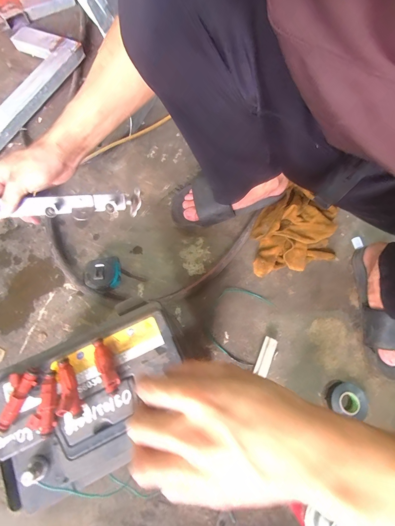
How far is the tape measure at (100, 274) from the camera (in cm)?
53.6
